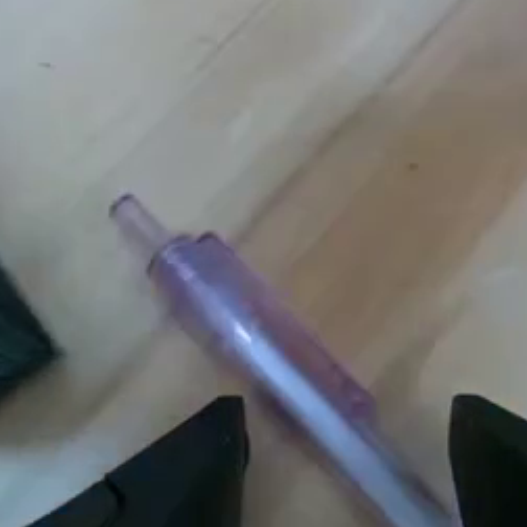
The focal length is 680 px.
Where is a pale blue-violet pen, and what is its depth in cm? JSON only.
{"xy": [268, 354], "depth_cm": 10.4}
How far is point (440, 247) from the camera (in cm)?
11.4
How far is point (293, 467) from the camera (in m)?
0.10
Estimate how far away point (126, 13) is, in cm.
12.7
